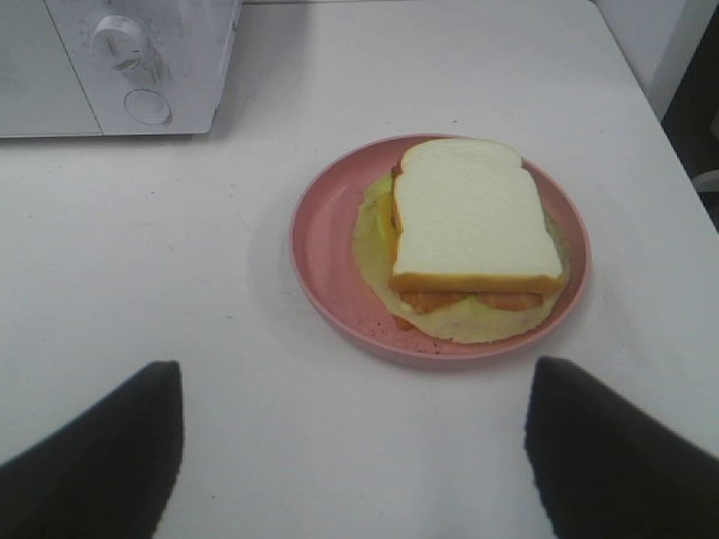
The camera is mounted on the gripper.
Where along the depth axis is the sandwich at pixel (475,222), counting from the camera in centimetres? Reply in plain English.
40.7 centimeters or so.
Where along the depth axis is the round pink plate at pixel (321,258), counting from the camera in centimetres? Reply in plain English.
44.5 centimeters or so.
Where along the depth axis is the spot at (563,23), counting from the camera in centimetres? Reply in plain English.
65.1 centimeters or so.
Where along the depth axis is the spot at (693,456), counting from the camera in centimetres? Reply in plain English.
8.3 centimeters or so.
